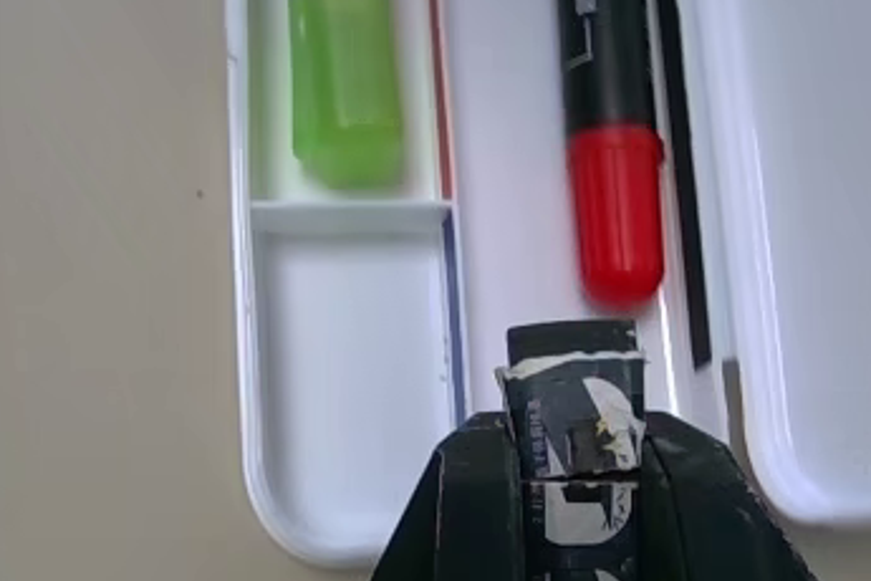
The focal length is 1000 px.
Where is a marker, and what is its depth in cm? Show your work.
Position in the image: (614, 145)
Endpoints: (562, 48), (647, 42)
Size in pixels = sqrt((647 - 562)^2 + (48 - 42)^2) = 85 px
Actual size: about 1.6 cm
Distance from the camera = focal length * actual size / size in pixels = 1000 * 1.6 / 85 = 18.8 cm
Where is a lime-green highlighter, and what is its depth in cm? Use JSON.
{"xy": [344, 51], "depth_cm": 17.0}
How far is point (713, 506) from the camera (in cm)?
9.6
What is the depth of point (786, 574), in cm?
8.9
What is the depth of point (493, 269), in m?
0.184
